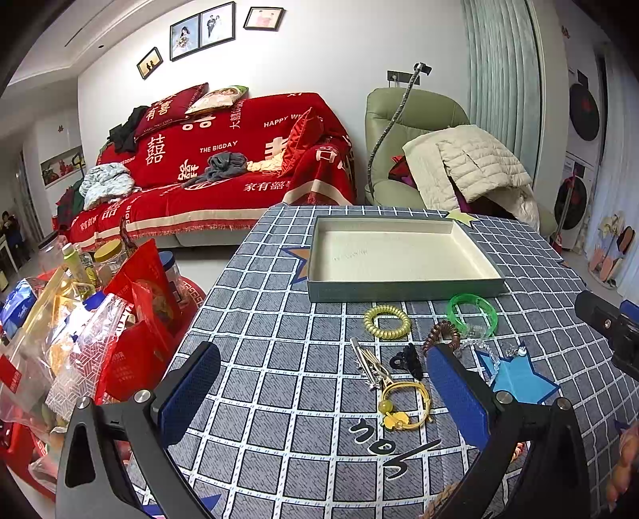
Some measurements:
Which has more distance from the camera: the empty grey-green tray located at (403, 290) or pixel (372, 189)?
I think pixel (372, 189).
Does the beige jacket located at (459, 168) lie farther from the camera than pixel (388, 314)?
Yes.
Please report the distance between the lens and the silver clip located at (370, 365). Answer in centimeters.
It's about 24.0 centimeters away.
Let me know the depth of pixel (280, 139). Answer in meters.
Around 1.450 meters.
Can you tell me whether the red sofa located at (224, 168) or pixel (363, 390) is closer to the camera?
Pixel (363, 390) sits closer.
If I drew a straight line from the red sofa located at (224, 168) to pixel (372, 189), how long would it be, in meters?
Roughly 0.903 meters in a straight line.
